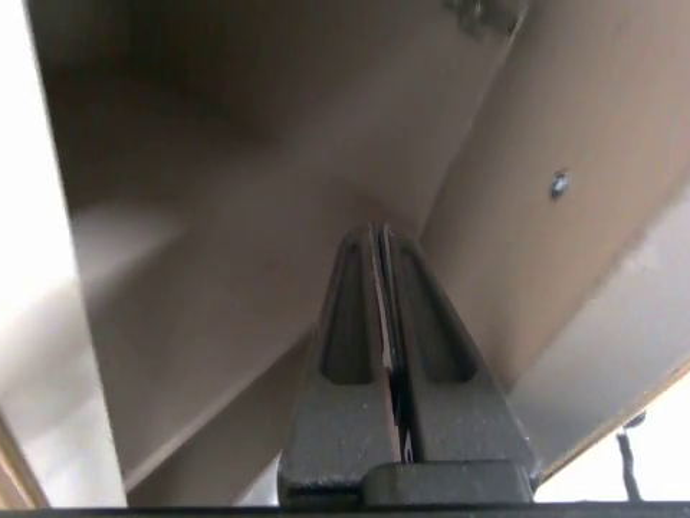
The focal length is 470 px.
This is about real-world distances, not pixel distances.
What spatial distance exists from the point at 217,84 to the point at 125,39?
0.463 feet

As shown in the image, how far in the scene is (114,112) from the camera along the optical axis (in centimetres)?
54.0

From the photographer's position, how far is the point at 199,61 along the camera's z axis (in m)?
0.583

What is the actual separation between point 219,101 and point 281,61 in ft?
0.380

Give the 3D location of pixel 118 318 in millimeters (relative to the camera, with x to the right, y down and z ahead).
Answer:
(-152, 40, 312)

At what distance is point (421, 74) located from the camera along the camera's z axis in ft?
1.469

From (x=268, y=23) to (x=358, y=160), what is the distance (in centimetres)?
17.8

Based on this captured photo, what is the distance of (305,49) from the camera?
501 millimetres

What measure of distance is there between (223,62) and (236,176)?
0.513ft

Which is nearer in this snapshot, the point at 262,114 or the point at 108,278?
the point at 108,278

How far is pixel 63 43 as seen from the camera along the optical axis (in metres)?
0.555

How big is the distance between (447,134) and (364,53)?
117mm

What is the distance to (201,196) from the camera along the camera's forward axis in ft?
1.570

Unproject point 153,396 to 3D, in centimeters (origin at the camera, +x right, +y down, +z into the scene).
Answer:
(-11.5, 8.3, 27.7)

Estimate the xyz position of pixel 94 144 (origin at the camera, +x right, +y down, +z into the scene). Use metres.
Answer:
(-0.265, -0.121, 0.490)

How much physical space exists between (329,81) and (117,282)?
1.004ft

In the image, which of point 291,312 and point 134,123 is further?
point 134,123

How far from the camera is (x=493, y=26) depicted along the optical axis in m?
0.395

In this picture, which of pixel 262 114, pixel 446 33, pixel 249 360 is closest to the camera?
pixel 249 360

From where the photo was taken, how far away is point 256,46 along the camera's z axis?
1.746 feet

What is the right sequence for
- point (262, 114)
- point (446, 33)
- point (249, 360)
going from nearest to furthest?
point (249, 360) → point (446, 33) → point (262, 114)

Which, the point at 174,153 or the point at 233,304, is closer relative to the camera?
the point at 233,304

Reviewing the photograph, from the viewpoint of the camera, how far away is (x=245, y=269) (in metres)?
0.392
